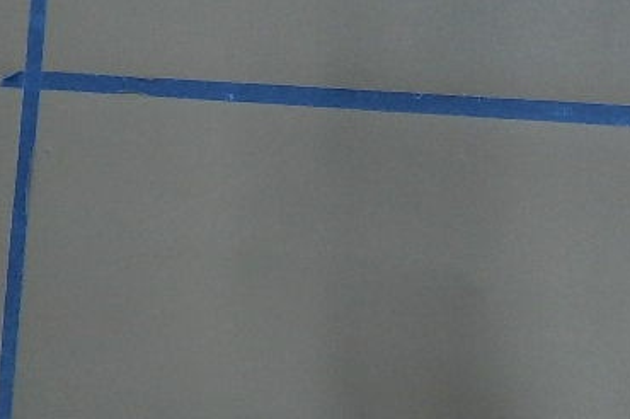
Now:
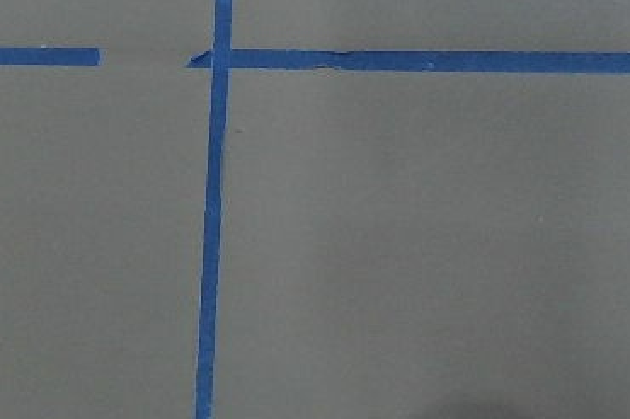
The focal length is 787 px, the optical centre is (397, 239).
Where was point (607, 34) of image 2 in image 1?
[393, 75]
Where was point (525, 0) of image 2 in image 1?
[320, 39]
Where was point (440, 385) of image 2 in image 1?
[231, 405]
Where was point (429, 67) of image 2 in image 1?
[230, 97]
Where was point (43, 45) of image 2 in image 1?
out of view
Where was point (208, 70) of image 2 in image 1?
[19, 90]
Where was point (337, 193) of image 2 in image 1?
[140, 215]
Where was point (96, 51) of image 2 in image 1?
out of view
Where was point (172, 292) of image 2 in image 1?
out of view
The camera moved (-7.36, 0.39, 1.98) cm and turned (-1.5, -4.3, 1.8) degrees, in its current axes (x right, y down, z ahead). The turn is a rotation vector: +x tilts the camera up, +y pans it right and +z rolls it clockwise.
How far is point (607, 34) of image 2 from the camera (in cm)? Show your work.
In image 1: (393, 75)
Lens distortion: small
With the camera's turn undone = (393, 75) rotated by (1.5, 4.3, -1.8) degrees = (447, 52)
Shift in x = 447 - 607 = -160 px
Pixels from centre = 447 - 397 = 50 px
Depth = (focal length * move right - pixels from centre * move ahead) / shift = (787 * (-7.36) - 50 * 1.98) / (-160) = (-5792.32 - 99) / (-160) = -5891.32 / (-160) = 36.8 cm
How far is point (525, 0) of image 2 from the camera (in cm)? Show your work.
In image 1: (320, 39)
Lens distortion: small
With the camera's turn undone = (320, 39) rotated by (1.5, 4.3, -1.8) degrees = (372, 20)
Shift in x = 372 - 525 = -153 px
Pixels from centre = 372 - 397 = -25 px
Depth = (focal length * move right - pixels from centre * move ahead) / shift = (787 * (-7.36) - (-25) * 1.98) / (-153) = (-5792.32 - (-49.5)) / (-153) = -5742.82 / (-153) = 37.5 cm
